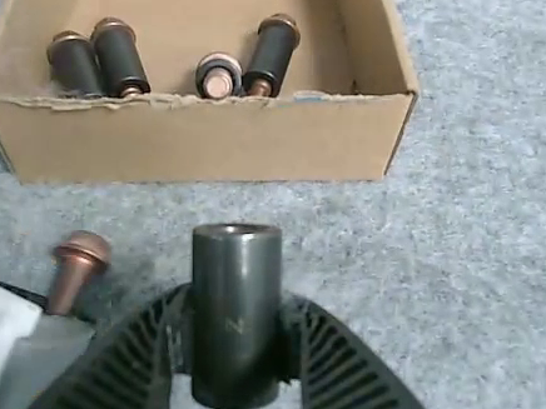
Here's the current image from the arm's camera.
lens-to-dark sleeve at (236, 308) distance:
117 mm.
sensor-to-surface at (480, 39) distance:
315 mm.
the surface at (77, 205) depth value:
224 mm.
